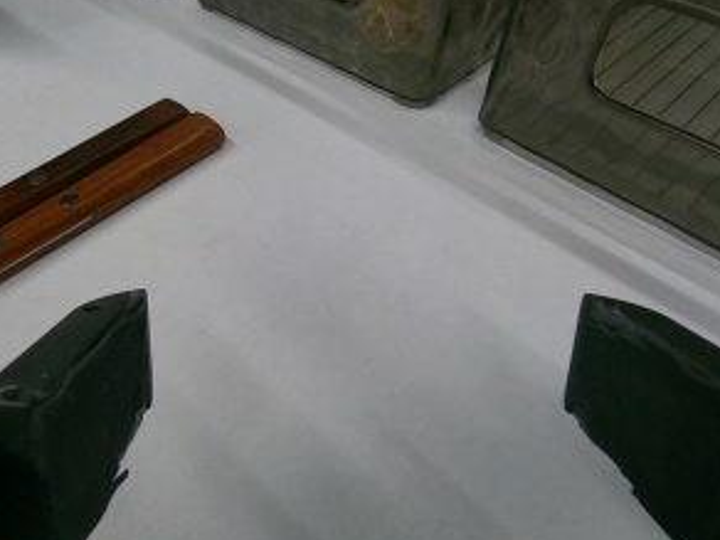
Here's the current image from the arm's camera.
Could you tell me how far apart pixel 445,139 and pixel 523,435 really are? Use centimetres.

Roughly 11.8 centimeters

Is pixel 543,536 at a shallower depth than pixel 75,523? Write 1 for yes and 0 for no.

0

Measure how far pixel 543,536 and pixel 627,536 are from each other. Use centimetres.

Roughly 1.8 centimeters

Give me the depth of pixel 373,40. Use centimetres.

Roughly 21.5 centimeters

Not the pixel distance, the real one: how far is pixel 706,188 from pixel 373,40? Use centimetres.

Roughly 12.6 centimeters

Does pixel 445,139 sit beyond the 50 centimeters mark from the camera? Write 1 for yes and 0 for no.

0

